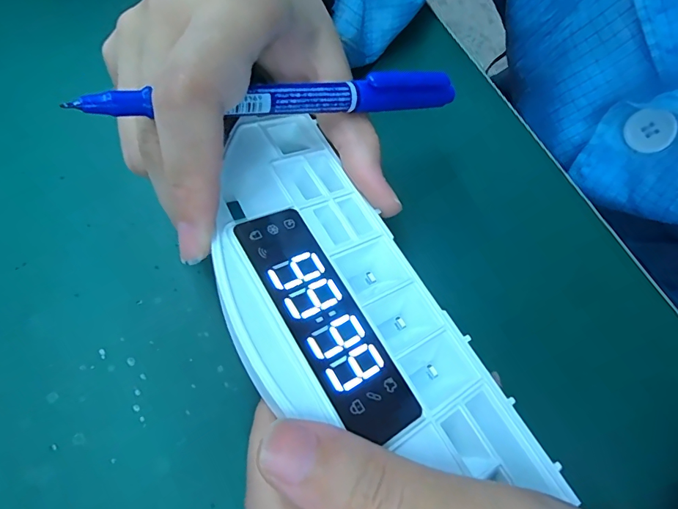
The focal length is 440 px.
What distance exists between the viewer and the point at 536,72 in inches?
9.04

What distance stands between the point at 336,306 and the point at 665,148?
0.172 metres

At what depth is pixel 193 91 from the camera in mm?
115

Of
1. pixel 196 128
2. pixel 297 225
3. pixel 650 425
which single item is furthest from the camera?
pixel 650 425

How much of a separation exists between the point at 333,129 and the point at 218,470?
130 millimetres

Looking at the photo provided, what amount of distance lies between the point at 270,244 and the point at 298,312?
0.023 metres

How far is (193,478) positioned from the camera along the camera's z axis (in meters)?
0.158

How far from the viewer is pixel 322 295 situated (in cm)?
13.1

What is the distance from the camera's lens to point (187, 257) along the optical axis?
0.130 metres

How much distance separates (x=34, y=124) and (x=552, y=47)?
256 mm

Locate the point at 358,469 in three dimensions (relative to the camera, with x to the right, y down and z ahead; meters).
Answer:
(0.004, 0.048, 0.099)

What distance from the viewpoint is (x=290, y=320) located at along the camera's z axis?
0.407 ft

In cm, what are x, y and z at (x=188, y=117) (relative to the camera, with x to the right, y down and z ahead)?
(-3.9, -3.6, 11.5)

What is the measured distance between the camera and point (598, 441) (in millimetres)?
188

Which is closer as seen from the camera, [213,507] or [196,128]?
[196,128]

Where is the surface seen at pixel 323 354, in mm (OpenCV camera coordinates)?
(-4, 28, 122)

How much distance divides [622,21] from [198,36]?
17.1 cm

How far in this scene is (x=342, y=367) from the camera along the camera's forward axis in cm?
12.2

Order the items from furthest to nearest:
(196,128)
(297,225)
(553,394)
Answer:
(553,394), (297,225), (196,128)

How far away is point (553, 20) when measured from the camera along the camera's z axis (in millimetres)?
210

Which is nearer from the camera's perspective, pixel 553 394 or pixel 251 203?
pixel 251 203

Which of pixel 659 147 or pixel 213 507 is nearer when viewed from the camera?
pixel 213 507
